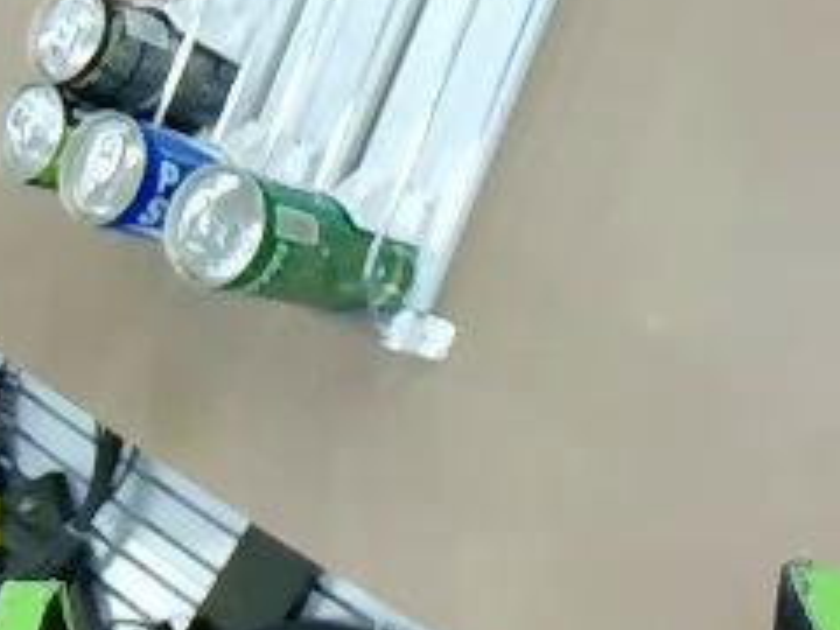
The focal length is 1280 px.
Q1. answer left or right: which way must the green can located at [253, 236] move to be horizontally centred in the image? Answer in JSON.
A1. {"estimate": "right"}

Q2. Does the green can located at [253, 236] measure less than 10 cm in width? Answer in JSON.
A2. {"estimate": true}

